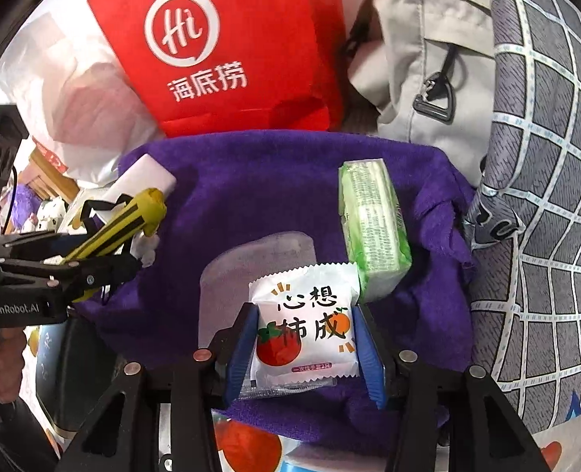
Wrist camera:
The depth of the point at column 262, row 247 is 17 centimetres.
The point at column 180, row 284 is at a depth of 18 centimetres.
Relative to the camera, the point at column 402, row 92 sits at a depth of 15 centimetres.
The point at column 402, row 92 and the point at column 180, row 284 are 23 centimetres apart.
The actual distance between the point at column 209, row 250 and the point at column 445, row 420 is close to 20 centimetres.
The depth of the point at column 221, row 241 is 19 centimetres.
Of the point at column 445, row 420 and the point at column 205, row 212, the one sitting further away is the point at column 205, row 212.
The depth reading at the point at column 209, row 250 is 19 centimetres.
